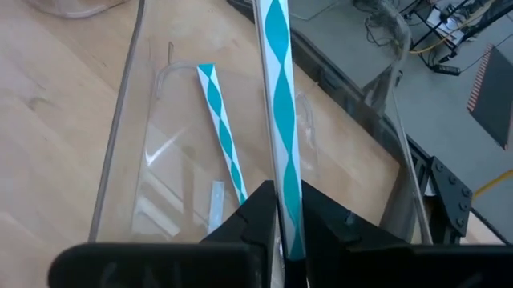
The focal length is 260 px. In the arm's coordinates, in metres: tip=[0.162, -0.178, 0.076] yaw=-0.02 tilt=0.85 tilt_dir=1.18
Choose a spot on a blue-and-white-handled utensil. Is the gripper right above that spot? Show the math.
Blue-and-white-handled utensil: pixel (280, 104)
Going straight down, the gripper lands at: (224, 218)
Gap right in the image ≈ -0.019 m (measured in the arm's xy plane; from this camera angle, the point appears right of the landing spot)
Gap up in the image ≈ 0.016 m
Image right, in the arm's axes = (cos(yaw), sin(yaw)) = (cos(-0.02), sin(-0.02)) = (1.000, -0.020)
Image up, in the arm's axes = (-sin(yaw), cos(yaw)) = (0.020, 1.000)
Move = gap right × image right + gap up × image up = -0.019 × (1.000, -0.020) + 0.016 × (0.020, 1.000) = (-0.019, 0.016) m
Goal = tip + move = (0.162, -0.178) + (-0.019, 0.016) = (0.143, -0.162) m
Distance to move = √((-0.019)² + 0.016²) = 0.025 m
Lined up (within 0.02 m)? 0.025 ≥ 0.02, so no
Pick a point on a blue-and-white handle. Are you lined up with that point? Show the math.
Blue-and-white handle: pixel (286, 199)
Going straight down, the gripper lands at: (224, 218)
Gap right in the image ≈ -0.011 m (measured in the arm's xy plane; from this camera angle, the point appears right of the landing spot)
Gap up in the image ≈ -0.009 m (measured in the arm's xy plane; from this camera angle, the point appears above the landing spot)
Image right, in the arm's axes = (cos(yaw), sin(yaw)) = (cos(-0.02), sin(-0.02)) = (1.000, -0.020)
Image up, in the arm's axes = (-sin(yaw), cos(yaw)) = (0.020, 1.000)
Move = gap right × image right + gap up × image up = -0.011 × (1.000, -0.020) + (-0.009) × (0.020, 1.000) = (-0.011, -0.009) m
Goal = tip + move = (0.162, -0.178) + (-0.011, -0.009) = (0.151, -0.187) m
Distance to move = √((-0.011)² + (-0.009)²) = 0.014 m
Lined up (within 0.02 m)? 0.014 < 0.02, so yes
